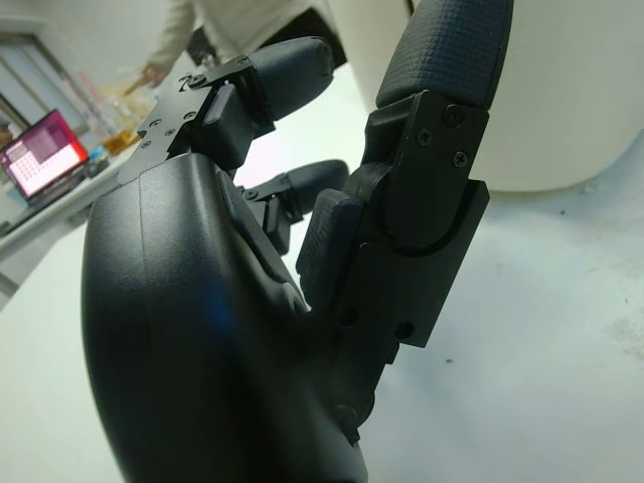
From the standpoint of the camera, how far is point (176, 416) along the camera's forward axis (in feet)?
0.153

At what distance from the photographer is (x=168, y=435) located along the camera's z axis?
4.6 centimetres

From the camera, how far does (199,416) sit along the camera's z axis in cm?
4.6

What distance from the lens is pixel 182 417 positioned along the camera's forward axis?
0.153ft

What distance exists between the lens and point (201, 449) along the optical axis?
45 millimetres

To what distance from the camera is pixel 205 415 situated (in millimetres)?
46
